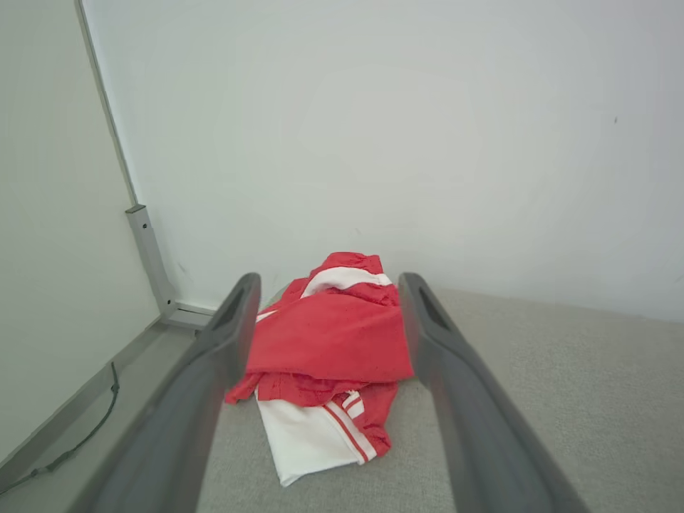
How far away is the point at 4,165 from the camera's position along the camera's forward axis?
0.497 m

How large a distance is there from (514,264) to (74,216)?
82.1 cm

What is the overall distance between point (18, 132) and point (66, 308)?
0.326 m

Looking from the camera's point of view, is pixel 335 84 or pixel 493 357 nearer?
pixel 493 357

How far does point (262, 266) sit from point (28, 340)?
44.7 cm

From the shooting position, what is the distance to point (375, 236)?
2.255ft

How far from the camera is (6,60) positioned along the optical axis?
47.2 cm

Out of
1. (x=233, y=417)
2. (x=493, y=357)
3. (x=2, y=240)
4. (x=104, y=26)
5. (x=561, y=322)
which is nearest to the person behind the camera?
(x=233, y=417)

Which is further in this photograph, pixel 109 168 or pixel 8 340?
pixel 109 168

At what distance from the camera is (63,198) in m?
0.600

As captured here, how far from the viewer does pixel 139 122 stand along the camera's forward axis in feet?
2.276

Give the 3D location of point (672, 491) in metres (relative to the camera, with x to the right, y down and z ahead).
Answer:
(0.263, 0.187, 0.276)

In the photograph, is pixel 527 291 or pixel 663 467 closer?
pixel 663 467

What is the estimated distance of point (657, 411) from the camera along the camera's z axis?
338mm

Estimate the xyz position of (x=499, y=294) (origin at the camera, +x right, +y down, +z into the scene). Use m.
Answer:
(0.295, 0.072, 0.677)

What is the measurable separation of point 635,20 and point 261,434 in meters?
0.668

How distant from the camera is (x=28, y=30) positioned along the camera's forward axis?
1.621 feet

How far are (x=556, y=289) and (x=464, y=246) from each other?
180mm

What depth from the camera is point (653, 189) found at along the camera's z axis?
527 mm

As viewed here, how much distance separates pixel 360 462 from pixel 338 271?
197mm

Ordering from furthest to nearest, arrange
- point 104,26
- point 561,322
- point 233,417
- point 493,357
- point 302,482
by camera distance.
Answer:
point 104,26 → point 561,322 → point 493,357 → point 233,417 → point 302,482

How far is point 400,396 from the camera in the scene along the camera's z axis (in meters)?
0.354

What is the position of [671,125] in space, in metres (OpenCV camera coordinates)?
(0.460, -0.183, 0.483)
